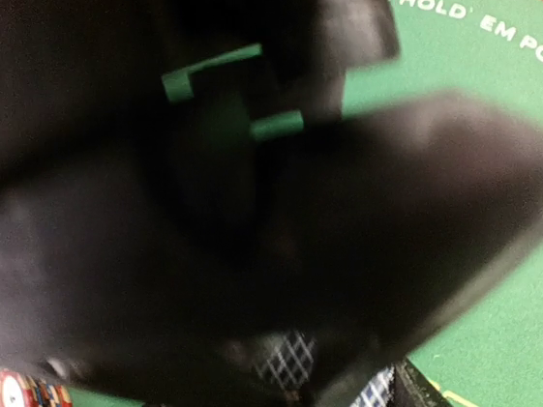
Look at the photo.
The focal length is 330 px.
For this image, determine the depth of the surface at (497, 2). 12.9 cm.
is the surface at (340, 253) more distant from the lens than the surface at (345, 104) No.
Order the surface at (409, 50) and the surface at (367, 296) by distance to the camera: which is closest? The surface at (367, 296).
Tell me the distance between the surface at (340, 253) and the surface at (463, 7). 15.1 cm.
